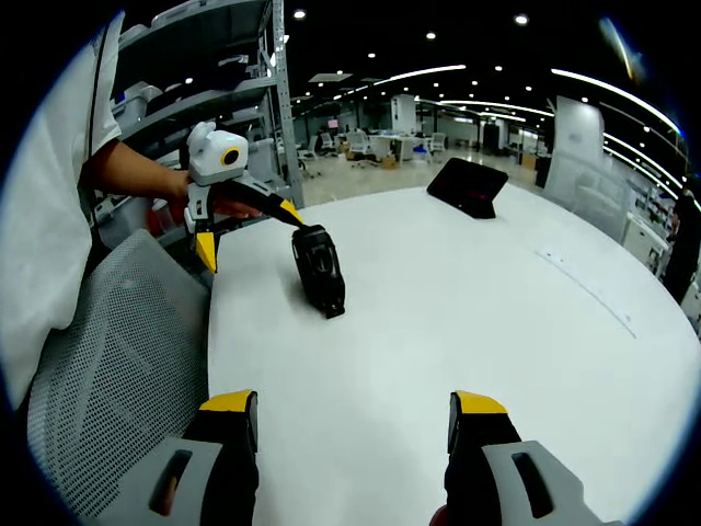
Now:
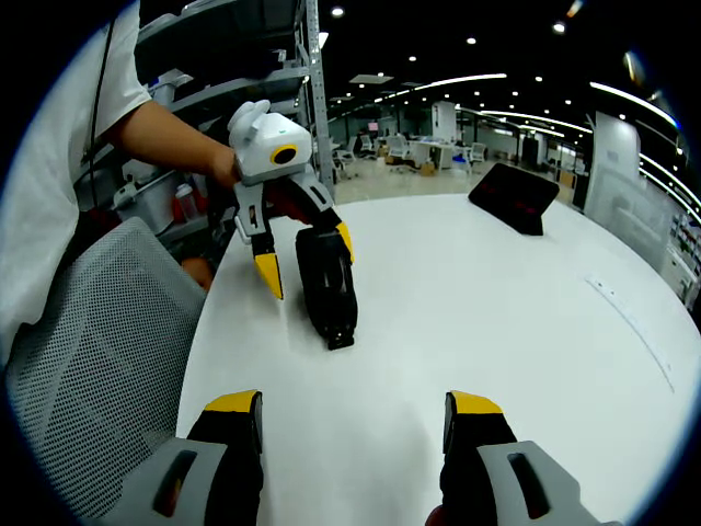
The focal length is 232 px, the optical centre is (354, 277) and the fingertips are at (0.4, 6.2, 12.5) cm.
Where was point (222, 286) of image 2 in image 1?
[226, 286]
